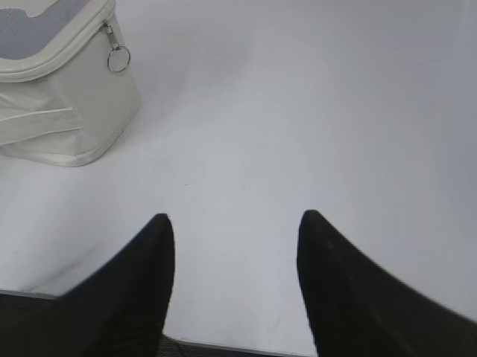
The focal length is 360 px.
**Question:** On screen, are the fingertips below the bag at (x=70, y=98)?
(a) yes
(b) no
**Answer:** (a) yes

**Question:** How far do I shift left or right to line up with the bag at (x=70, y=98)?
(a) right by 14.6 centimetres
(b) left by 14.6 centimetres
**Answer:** (b) left by 14.6 centimetres

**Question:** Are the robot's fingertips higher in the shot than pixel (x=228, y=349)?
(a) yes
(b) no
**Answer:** (a) yes

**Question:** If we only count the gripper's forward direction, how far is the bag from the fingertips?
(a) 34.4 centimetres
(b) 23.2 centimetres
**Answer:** (b) 23.2 centimetres

